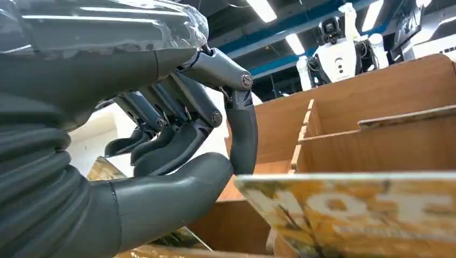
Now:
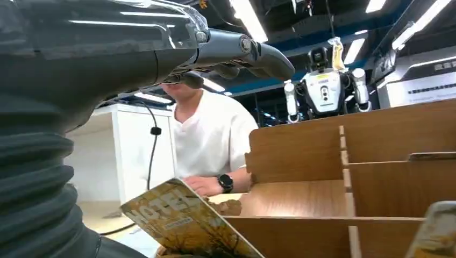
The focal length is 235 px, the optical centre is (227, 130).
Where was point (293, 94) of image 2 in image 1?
[306, 70]
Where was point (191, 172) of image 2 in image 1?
hidden
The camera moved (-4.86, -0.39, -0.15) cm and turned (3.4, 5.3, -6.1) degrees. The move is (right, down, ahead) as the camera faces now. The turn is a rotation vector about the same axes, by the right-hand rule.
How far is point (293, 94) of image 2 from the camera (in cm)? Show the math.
Match in image 1: (306, 70)
Lens distortion: small
With the camera's turn undone = (306, 70) rotated by (-3.4, -5.3, 6.1) degrees = (287, 93)
Disparity in x = 287 - 293 = -6 px, too small to triangulate
Depth by eye ≈ 195.3 cm
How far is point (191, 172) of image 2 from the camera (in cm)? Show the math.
Match in image 1: hidden, so can't triangulate
Depth by eye ≈ 88.9 cm
